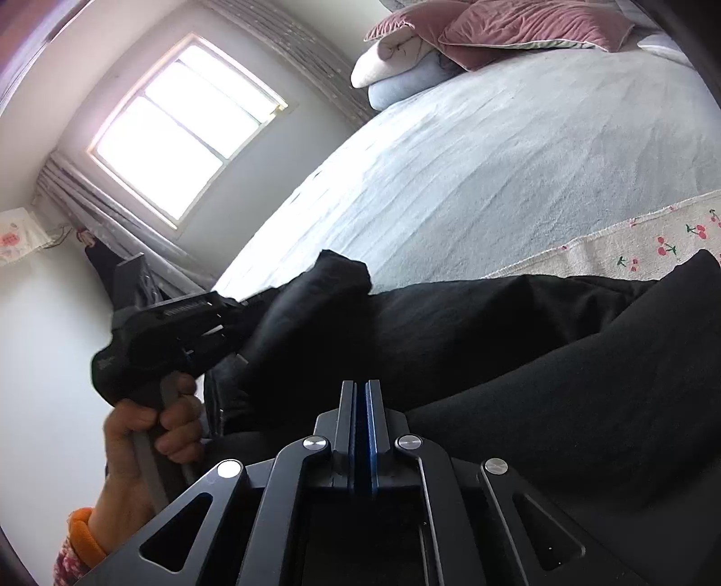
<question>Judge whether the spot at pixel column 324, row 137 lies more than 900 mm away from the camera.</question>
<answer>Yes</answer>
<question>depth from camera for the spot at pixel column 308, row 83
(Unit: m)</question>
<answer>1.753 m</answer>
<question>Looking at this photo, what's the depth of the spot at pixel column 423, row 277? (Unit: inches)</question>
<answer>8.7 in</answer>
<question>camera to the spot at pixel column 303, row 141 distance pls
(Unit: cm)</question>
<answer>200.8 cm</answer>
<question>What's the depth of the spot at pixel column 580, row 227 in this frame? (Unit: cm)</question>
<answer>13.5 cm</answer>
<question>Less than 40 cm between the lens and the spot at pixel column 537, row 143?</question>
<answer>Yes</answer>
